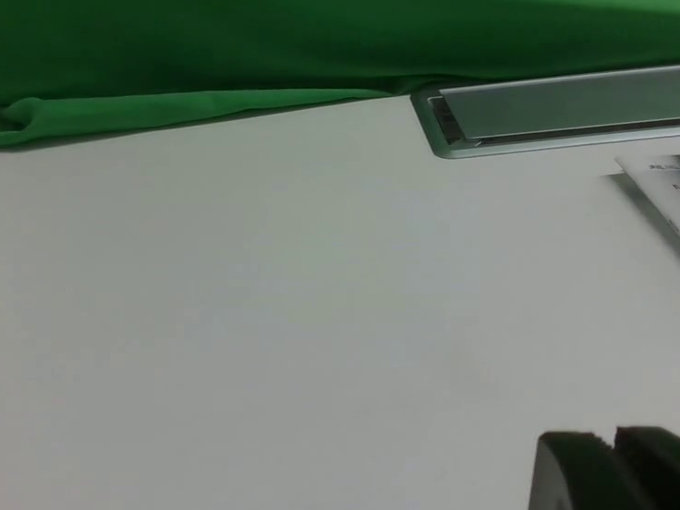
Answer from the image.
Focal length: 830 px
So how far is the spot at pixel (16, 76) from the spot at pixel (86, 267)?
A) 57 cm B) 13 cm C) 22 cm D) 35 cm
C
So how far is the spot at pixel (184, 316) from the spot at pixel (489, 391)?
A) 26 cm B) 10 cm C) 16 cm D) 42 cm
C
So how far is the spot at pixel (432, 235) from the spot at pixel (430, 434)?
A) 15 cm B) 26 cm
A
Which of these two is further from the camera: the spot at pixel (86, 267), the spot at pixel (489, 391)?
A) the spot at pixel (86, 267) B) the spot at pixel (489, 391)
A
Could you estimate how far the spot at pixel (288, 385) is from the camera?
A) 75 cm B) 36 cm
B
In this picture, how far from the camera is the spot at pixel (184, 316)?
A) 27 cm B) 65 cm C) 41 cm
C
